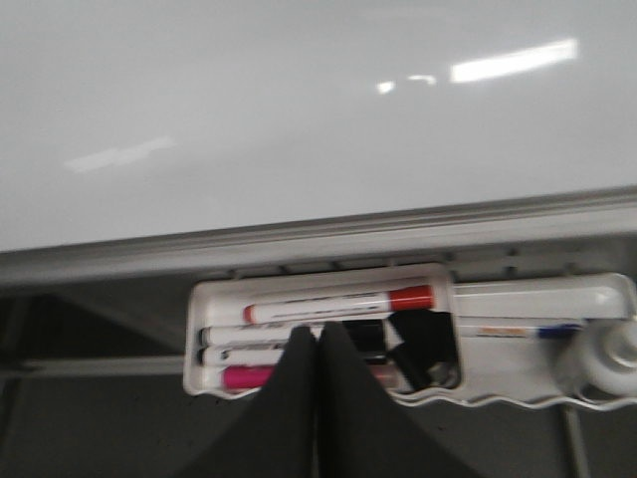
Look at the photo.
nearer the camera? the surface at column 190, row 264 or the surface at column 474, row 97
The surface at column 474, row 97, by the look of it.

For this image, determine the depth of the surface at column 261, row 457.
6.5 centimetres from the camera.

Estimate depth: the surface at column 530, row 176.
It's about 18.7 centimetres away.

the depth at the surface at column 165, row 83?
The camera is 20.0 centimetres from the surface at column 165, row 83.

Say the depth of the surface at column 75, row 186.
I'd say 22.9 centimetres.

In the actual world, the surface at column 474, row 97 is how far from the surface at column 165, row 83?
Straight line: 12.2 centimetres.

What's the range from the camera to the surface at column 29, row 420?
The depth is 124.9 centimetres.

